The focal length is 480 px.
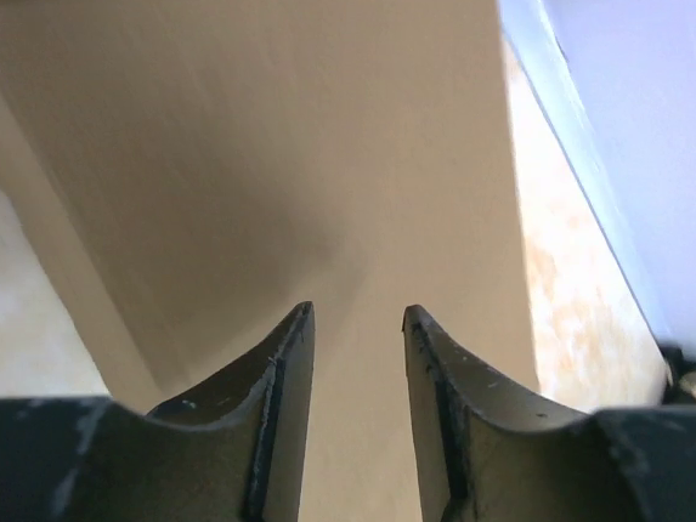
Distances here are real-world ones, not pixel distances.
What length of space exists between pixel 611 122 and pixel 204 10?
1.064ft

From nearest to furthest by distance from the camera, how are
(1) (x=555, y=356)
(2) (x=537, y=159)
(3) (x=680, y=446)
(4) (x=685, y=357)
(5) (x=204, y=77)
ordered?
1. (3) (x=680, y=446)
2. (5) (x=204, y=77)
3. (2) (x=537, y=159)
4. (1) (x=555, y=356)
5. (4) (x=685, y=357)

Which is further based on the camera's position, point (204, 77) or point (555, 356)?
point (555, 356)

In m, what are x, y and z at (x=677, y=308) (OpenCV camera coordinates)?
(0.394, 0.057, 0.551)

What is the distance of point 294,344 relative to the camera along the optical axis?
0.109m

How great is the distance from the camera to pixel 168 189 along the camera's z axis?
0.164 meters

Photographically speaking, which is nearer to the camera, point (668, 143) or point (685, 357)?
point (668, 143)

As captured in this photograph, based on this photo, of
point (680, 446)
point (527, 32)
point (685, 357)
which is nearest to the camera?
point (680, 446)

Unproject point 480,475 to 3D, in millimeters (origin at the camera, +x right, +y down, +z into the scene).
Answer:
(17, 27, 59)

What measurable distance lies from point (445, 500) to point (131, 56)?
0.508 ft

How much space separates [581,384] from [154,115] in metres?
0.464

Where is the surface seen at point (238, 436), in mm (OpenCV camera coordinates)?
(-14, 22, 61)

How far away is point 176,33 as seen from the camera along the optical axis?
6.10 inches

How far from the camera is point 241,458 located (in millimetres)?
62

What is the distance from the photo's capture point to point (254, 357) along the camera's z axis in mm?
101

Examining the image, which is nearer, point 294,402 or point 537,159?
point 294,402

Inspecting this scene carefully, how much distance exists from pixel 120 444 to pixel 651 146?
1.384 feet

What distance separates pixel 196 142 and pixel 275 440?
115 millimetres

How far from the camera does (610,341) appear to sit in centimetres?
49.7

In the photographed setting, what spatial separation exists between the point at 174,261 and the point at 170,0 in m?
0.086

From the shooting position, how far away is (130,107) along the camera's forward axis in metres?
0.155

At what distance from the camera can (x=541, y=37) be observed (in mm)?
311

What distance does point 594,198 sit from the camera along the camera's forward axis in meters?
0.412
